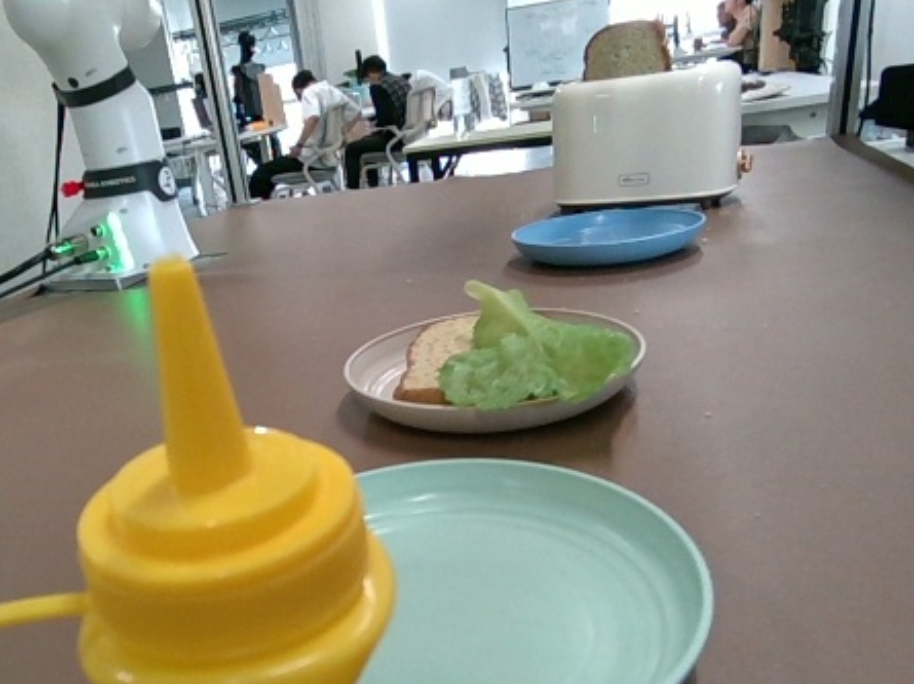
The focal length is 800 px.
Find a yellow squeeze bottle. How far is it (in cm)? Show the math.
Location: (241, 578)
Edge pixels: (82, 565), (372, 648)
Size in the image = sqrt((372 - 82)**2 + (648 - 565)**2) = 302 px
Actual size ~ 3.6 cm
Distance = focal length * actual size / size in the image = 800 * 3.6 / 302 = 9.5 cm
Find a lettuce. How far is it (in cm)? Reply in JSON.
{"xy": [524, 356], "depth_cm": 46.5}
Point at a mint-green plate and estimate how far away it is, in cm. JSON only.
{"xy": [551, 619], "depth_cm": 30.0}
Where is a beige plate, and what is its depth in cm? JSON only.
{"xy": [378, 362], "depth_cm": 58.2}
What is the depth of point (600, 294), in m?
0.71
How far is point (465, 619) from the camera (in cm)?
30.7
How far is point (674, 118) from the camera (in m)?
0.96
